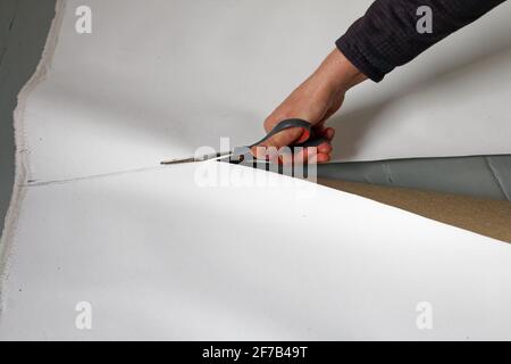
1. Give me the longest visible dimension of the scissors. Give it in millimetres. Answer in JSON.
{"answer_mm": 213}
2. How far back from the lens is the scissors (millimetres)? Answer in JSON.
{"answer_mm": 990}
3. Judging from the image, how far is the metal scissor blade seen at column 199, row 158 from the scissors seen at column 245, row 150 (millimetres)? Answer in JSON.
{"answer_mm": 61}
4. Give the depth of the metal scissor blade seen at column 199, row 158 relative to the camera. Give it in millimetres. Answer in JSON.
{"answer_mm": 994}
